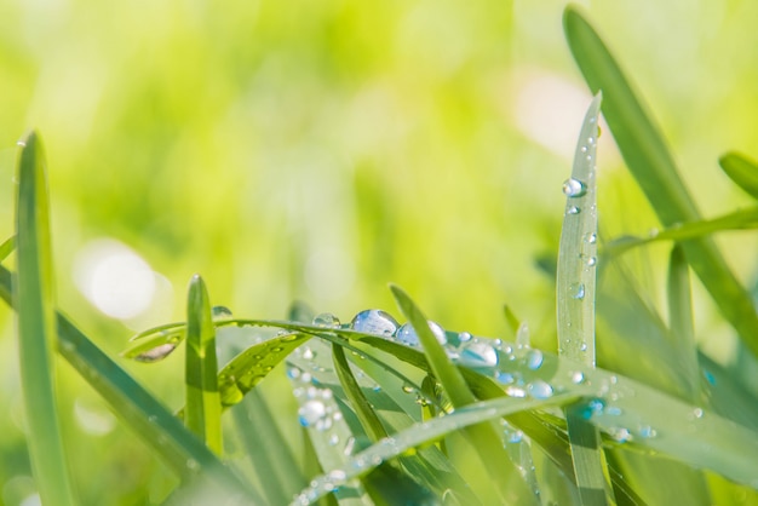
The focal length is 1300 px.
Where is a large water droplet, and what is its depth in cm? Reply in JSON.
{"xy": [374, 322], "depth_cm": 13.8}
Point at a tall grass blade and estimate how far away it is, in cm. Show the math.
Pixel: (201, 369)
Endpoints: (195, 275), (211, 449)
Apparent size = √((211 − 195)² + (449 − 275)²) = 175 px
Actual size ≈ 1.8 cm
Depth = focal length × actual size ÷ apparent size = 1300 × 1.8 ÷ 175 = 13.4 cm
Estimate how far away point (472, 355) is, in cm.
12.7
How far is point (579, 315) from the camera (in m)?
0.134
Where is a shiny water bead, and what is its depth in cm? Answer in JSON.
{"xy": [413, 337], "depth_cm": 13.4}
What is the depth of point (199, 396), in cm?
13.4
